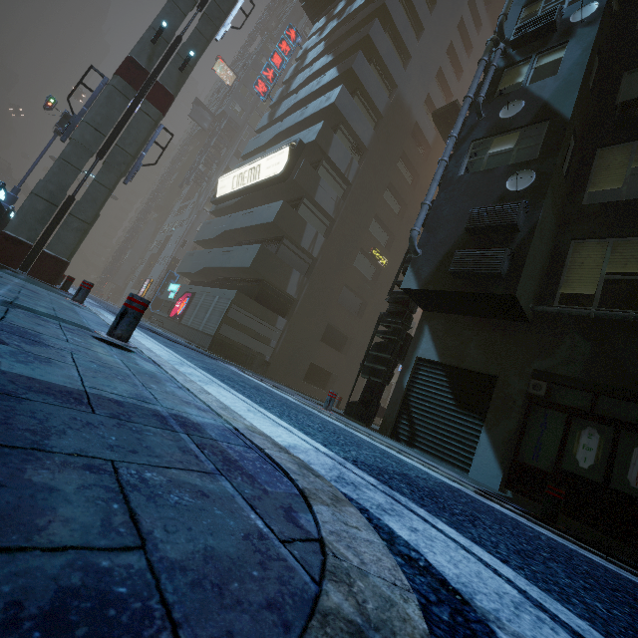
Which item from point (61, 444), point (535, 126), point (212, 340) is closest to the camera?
point (61, 444)

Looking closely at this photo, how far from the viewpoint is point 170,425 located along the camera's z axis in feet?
5.25

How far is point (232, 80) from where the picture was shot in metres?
50.1

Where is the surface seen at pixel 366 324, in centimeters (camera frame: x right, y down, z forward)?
(367, 42, 2470)

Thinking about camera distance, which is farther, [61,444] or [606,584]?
[606,584]

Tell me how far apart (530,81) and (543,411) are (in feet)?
31.6

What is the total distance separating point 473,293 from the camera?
7.76 meters

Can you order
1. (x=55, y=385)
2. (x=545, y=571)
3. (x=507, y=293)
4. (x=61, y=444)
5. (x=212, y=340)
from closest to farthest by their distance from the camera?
(x=61, y=444)
(x=55, y=385)
(x=545, y=571)
(x=507, y=293)
(x=212, y=340)

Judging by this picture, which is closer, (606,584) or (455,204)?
(606,584)

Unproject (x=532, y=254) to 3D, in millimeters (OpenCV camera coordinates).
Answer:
(4980, -1498, 7430)

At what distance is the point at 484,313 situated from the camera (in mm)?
8508

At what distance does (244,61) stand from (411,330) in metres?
51.8

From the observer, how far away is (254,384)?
7.35 metres

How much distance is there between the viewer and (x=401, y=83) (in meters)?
23.9

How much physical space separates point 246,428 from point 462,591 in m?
1.46

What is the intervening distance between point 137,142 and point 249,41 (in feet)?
213

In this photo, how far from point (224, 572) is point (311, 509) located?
62 cm

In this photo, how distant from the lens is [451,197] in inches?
372

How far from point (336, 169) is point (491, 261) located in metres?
16.6

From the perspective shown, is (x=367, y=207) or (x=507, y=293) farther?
(x=367, y=207)

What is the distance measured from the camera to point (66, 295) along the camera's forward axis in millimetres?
9688

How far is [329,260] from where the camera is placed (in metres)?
21.4

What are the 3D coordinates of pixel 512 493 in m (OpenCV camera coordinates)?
(4.15, 3.74, 6.83)
